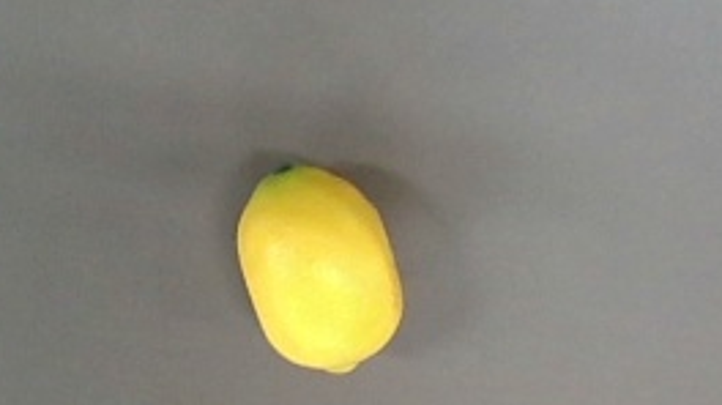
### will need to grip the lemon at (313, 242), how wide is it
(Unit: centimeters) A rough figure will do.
around 6 centimeters

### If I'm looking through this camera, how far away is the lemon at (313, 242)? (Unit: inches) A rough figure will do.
around 17 inches

